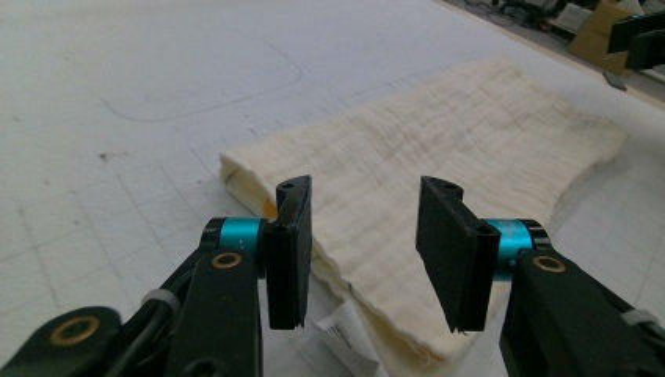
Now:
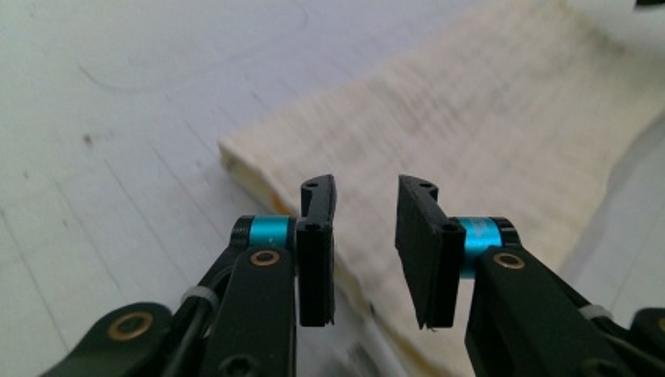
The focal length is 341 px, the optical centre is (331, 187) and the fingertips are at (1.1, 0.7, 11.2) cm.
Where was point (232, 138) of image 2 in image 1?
[232, 151]
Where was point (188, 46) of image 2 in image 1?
[198, 90]
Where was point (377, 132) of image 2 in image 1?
[356, 154]
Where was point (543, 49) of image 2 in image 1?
[502, 105]
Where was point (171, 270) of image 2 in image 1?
[168, 267]
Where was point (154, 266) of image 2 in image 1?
[152, 262]
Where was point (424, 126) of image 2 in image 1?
[397, 153]
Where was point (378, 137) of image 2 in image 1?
[357, 158]
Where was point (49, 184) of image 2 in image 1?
[65, 191]
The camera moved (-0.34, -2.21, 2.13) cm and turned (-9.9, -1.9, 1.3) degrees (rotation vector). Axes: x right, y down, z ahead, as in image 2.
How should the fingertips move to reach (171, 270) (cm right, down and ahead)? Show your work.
Match in image 1: (168, 267)
Lens distortion: small
Without the rotation = (168, 267) rotated by (9.9, 1.9, -1.3) degrees = (187, 209)
Shift in y = 209 - 270 = -61 px
Pixels from centre = 209 - 187 = 22 px
Depth = (focal length * move down - pixels from centre * move ahead) / shift = (341 * (-2.21) - 22 * 2.13) / (-61) = (-753.61 - 46.86) / (-61) = -800.47 / (-61) = 13.1 cm
Right of the camera = (x - centre x) * depth / focal length = (171 - 331) * 13.1 / 341 = -6.1 cm
Down from the camera = (y - centre y) * depth / focal length = (270 - 187) * 13.1 / 341 = 3.2 cm
From the fingertips = (right, down, depth) - fingertips = (-6.1, 3.2, 13.1) - (1.1, 0.7, 11.2) = (-7.2, 2.5, 1.9) cm
If I closed now, would that point be between the fingertips? no
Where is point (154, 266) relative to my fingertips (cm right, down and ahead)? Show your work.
Match in image 1: (152, 262)
Lens distortion: small
Without the rotation = (152, 262) rotated by (9.9, 1.9, -1.3) degrees = (171, 205)
Shift in y = 205 - 266 = -61 px
Pixels from centre = 205 - 187 = 18 px
Depth = (focal length * move down - pixels from centre * move ahead) / shift = (341 * (-2.21) - 18 * 2.13) / (-61) = (-753.61 - 38.34) / (-61) = -791.95 / (-61) = 13.0 cm
Right of the camera = (x - centre x) * depth / focal length = (154 - 331) * 13.0 / 341 = -6.7 cm
Down from the camera = (y - centre y) * depth / focal length = (266 - 187) * 13.0 / 341 = 3.0 cm
From the fingertips = (right, down, depth) - fingertips = (-6.7, 3.0, 13.0) - (1.1, 0.7, 11.2) = (-7.8, 2.3, 1.8) cm
If I closed now, would that point be between the fingertips? no
